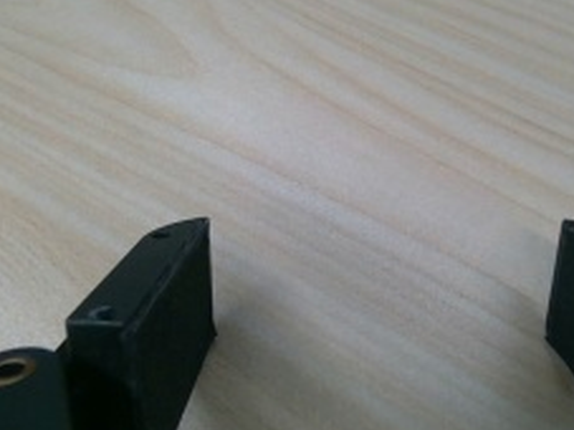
[request] The spot at (504, 21) is how far from the camera, in m? Answer in JSON.
[reply] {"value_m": 0.145}
[request] Could you estimate how far the spot at (299, 403) is from the camera, in m? Answer in JSON.
[reply] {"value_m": 0.099}
[request] Which of the spot at (132, 266) and the spot at (221, 16) is at the greater distance from the camera? Answer in JSON.
[reply] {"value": "spot at (221, 16)"}
[request] Find the distance between the spot at (479, 87) and the camera. Measure in m. Answer in JSON.
[reply] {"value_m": 0.134}
[request] Depth to the spot at (539, 231), please. Measure in m. Answer in JSON.
[reply] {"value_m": 0.113}
[request] From this vantage point, how far off is the spot at (410, 150), in m? Answer in JSON.
[reply] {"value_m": 0.125}
[request] How far would I have to move to get from the spot at (504, 21) to the spot at (539, 231) in a straight line, in m? Answer in JSON.
[reply] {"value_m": 0.065}
